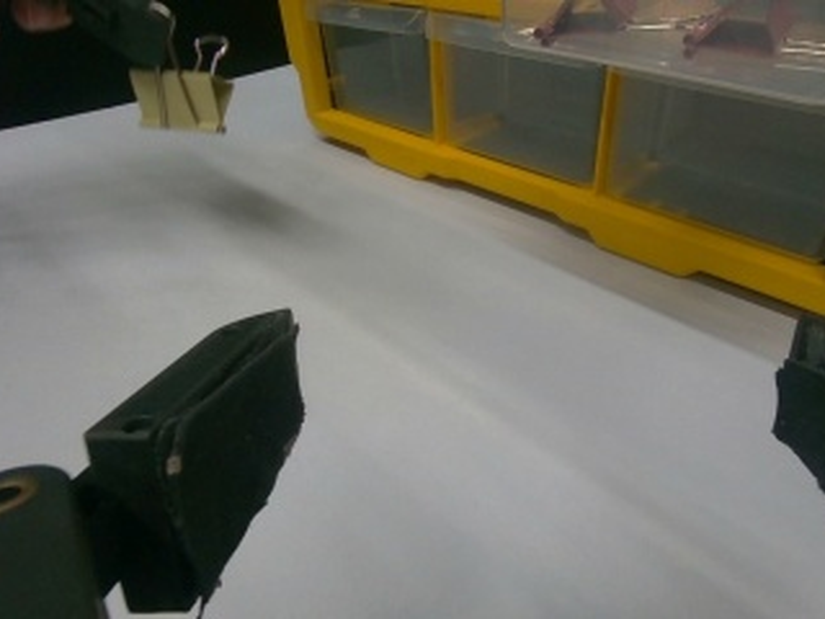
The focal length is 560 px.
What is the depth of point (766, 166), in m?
0.25
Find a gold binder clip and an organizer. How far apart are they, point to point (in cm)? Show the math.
Gold binder clip: at (184, 96), depth: about 28.4 cm
Organizer: at (730, 181), depth: about 26.0 cm
Offset in the image plane: about 27.2 cm
Depth offset = 28.4 - 26.0 = 2.4 cm
Straight-line distance = sqrt(offset in the image plane^2 + depth offset^2) = sqrt(27.2^2 + 2.4^2) = 27.3 cm
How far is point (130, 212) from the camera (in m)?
0.36
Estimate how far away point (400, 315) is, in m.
0.27
